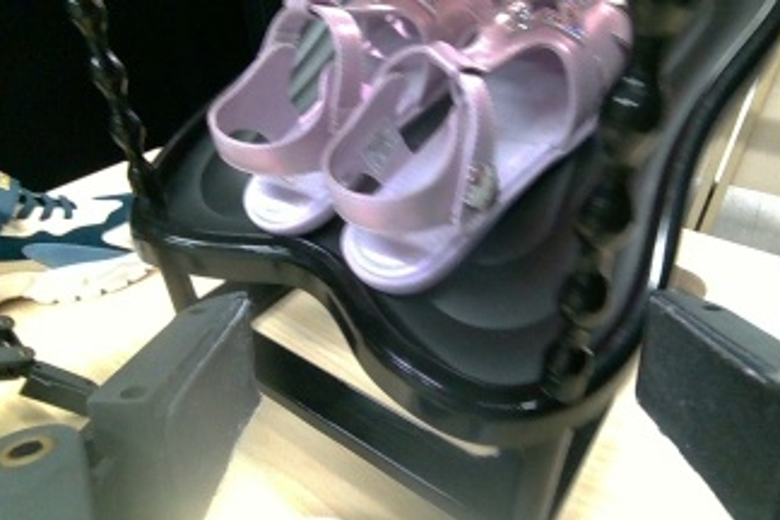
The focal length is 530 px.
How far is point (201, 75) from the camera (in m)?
1.48
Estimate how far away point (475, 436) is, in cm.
18.6
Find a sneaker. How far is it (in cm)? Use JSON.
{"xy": [44, 246], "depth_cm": 36.6}
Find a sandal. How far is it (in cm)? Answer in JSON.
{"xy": [436, 181], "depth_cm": 18.2}
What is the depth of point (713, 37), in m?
0.25
